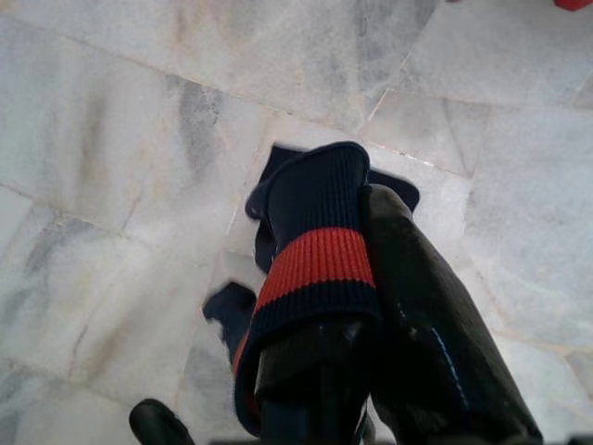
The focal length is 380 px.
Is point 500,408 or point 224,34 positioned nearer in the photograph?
point 500,408

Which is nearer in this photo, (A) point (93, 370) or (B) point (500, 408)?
(B) point (500, 408)

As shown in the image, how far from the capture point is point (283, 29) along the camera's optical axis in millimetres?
698

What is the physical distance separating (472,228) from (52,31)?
0.898 metres

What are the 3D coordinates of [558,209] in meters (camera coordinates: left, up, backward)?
(-0.448, 0.012, -0.650)

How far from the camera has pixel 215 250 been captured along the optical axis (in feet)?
2.192

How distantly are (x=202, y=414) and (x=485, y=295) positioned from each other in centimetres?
53.1

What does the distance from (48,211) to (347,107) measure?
59.4cm

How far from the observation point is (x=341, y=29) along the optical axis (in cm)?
69.2

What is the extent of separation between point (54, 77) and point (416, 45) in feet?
2.306

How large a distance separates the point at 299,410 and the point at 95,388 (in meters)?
0.737

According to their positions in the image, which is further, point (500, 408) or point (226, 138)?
point (226, 138)

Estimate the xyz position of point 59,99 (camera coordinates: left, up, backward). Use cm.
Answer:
(47.2, 22.8, -72.8)

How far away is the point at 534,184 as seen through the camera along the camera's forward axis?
0.657 metres

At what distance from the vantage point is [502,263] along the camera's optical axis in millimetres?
648

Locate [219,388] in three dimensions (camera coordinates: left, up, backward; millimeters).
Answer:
(141, -299, -645)

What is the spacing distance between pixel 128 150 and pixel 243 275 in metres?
0.322

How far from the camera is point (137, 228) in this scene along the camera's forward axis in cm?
68.5

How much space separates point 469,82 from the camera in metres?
0.675

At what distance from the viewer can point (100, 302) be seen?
67.6 cm

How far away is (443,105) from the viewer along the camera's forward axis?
0.672m
